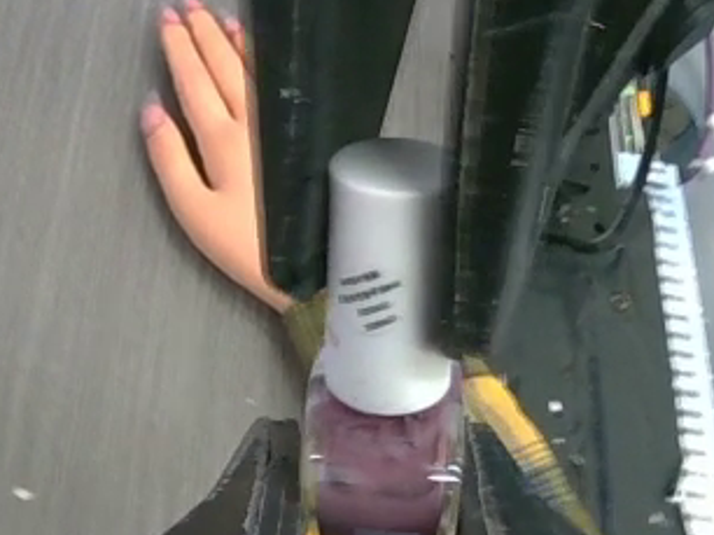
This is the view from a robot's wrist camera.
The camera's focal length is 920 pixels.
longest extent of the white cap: 0.032 m
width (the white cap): 0.012 m
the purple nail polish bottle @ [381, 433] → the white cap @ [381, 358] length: 0.011 m
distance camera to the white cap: 0.105 m
